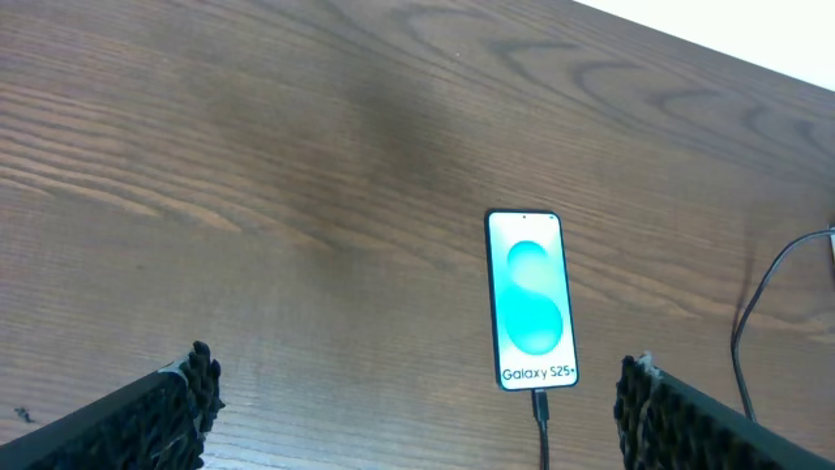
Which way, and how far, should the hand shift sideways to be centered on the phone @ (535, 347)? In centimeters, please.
10.0 cm to the right.
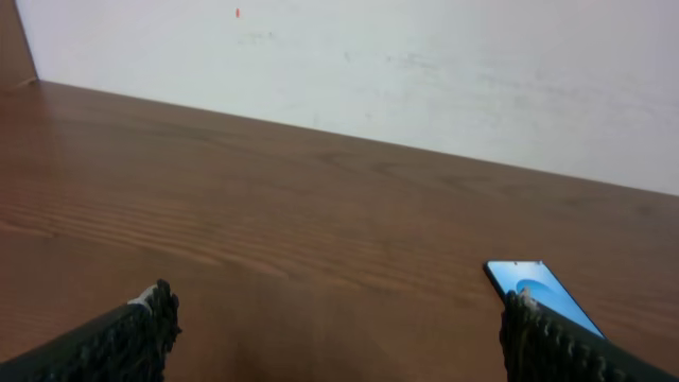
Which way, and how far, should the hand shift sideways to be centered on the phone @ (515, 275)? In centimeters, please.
18.0 cm to the right.
